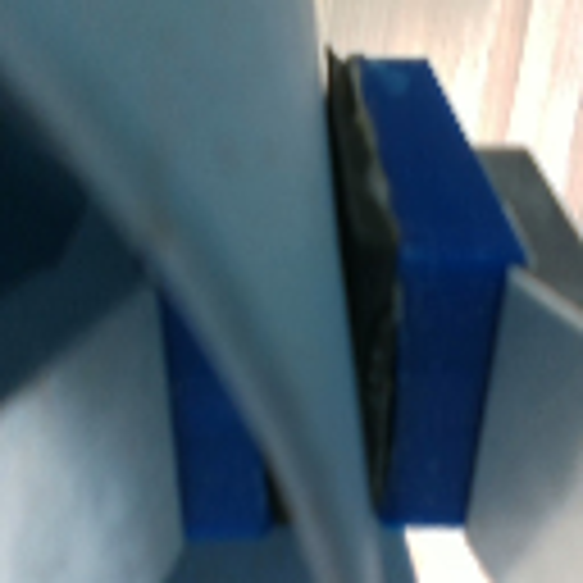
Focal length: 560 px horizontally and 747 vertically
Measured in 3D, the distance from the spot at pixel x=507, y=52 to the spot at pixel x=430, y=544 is 41.9 cm.
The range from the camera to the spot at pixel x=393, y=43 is 57.4 cm.
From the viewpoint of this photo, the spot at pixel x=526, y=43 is 57.4 cm away.
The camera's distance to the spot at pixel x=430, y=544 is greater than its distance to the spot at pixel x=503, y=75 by 8.9 cm.
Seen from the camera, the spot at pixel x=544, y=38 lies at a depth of 57.4 cm.
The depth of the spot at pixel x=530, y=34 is 57.3 cm.
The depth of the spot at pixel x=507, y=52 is 57.6 cm.
